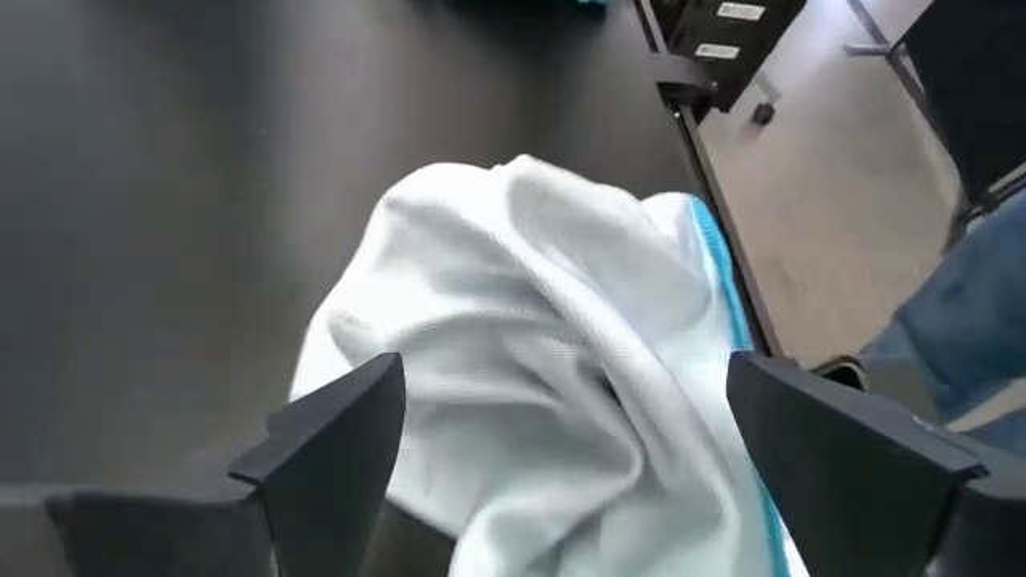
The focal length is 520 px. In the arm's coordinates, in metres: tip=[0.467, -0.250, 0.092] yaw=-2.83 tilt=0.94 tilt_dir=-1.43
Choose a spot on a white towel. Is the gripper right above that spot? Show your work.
White towel: pixel (533, 281)
Going straight down, the gripper lands at: (542, 413)
Offset right in the image: about -0.010 m
Offset up in the image: about 0.016 m
Image right, in the arm's axes = (cos(yaw), sin(yaw)) = (cos(-2.83), sin(-2.83)) = (-0.952, -0.307)
Image up, in the arm's axes = (-sin(yaw), cos(yaw)) = (0.307, -0.952)
Move = offset right * image right + offset up * image up = -0.010 * (-0.952, -0.307) + 0.016 * (0.307, -0.952) = (0.014, -0.012) m
New position = tip + move = (0.467, -0.250) + (0.014, -0.012) = (0.481, -0.262) m
Length of the move = sqrt(0.014^2 + (-0.012)^2) = 0.018 m
Lined up (within 0.02 m)? 0.018 < 0.02, so yes
